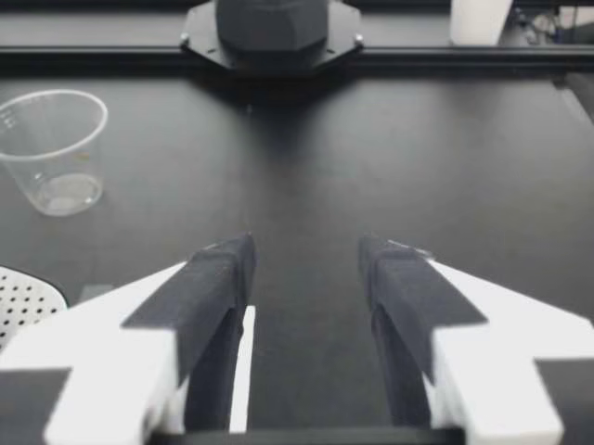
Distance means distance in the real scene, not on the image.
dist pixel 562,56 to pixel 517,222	28.0 centimetres
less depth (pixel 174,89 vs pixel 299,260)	Pixel 299,260
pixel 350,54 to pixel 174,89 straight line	18.7 centimetres
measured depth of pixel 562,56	64.6 centimetres
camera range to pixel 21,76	63.1 centimetres
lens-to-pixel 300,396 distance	35.5 centimetres
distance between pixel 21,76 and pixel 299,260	40.4 centimetres
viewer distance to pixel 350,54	62.7 centimetres
